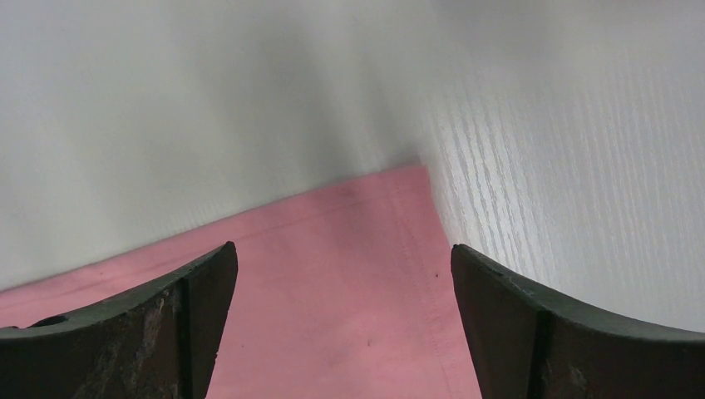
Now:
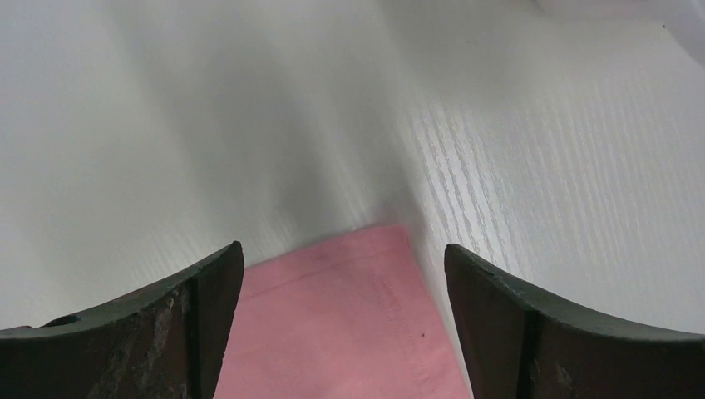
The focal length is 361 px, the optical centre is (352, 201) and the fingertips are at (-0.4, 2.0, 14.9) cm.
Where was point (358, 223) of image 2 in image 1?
[383, 164]
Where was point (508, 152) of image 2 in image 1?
[531, 105]
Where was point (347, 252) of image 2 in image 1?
[370, 190]
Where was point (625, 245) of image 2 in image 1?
[642, 205]
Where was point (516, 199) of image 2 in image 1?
[536, 151]
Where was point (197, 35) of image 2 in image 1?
out of view
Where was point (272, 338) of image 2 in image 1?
[294, 268]
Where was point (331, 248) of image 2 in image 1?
[355, 186]
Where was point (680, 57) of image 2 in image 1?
out of view
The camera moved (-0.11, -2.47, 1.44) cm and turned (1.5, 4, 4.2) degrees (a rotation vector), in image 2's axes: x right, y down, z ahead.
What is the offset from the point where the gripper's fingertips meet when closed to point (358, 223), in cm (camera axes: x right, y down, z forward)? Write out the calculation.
Match in image 1: (383, 164)
Lens distortion: small
With the camera's turn undone = (383, 164) rotated by (-1.5, -4, -4.2) degrees = (355, 172)
Disparity in y = 172 − 223 = -51 px
Pixels from centre = 172 − 201 = -29 px
Depth = (focal length × move down − pixels from centre × move ahead) ÷ disparity = (361 × (-2.47) − (-29) × 1.44) ÷ (-51) = (-891.67 − (-41.76)) ÷ (-51) = -849.91 ÷ (-51) = 16.7 cm
Right of the camera = (x − centre x) × depth ÷ focal length = (358 − 352) × 16.7 ÷ 361 = 0.3 cm
Down from the camera = (y − centre y) × depth ÷ focal length = (223 − 201) × 16.7 ÷ 361 = 1.0 cm
Offset = (right, down, depth) − fingertips = (0.3, 1.0, 16.7) − (-0.4, 2.0, 14.9) = (0.7, -1.0, 1.8) cm
Between the fingers? no
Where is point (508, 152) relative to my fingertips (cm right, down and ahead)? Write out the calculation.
Match in image 1: (531, 105)
Lens distortion: small
With the camera's turn undone = (531, 105) rotated by (-1.5, -4, -4.2) degrees = (493, 106)
Disparity in y = 106 − 152 = -46 px
Pixels from centre = 106 − 201 = -95 px
Depth = (focal length × move down − pixels from centre × move ahead) ÷ disparity = (361 × (-2.47) − (-95) × 1.44) ÷ (-46) = (-891.67 − (-136.8)) ÷ (-46) = -754.87 ÷ (-46) = 16.4 cm
Right of the camera = (x − centre x) × depth ÷ focal length = (508 − 352) × 16.4 ÷ 361 = 7.1 cm
Down from the camera = (y − centre y) × depth ÷ focal length = (152 − 201) × 16.4 ÷ 361 = -2.2 cm
Offset = (right, down, depth) − fingertips = (7.1, -2.2, 16.4) − (-0.4, 2.0, 14.9) = (7.5, -4.2, 1.5) cm
Between the fingers? no
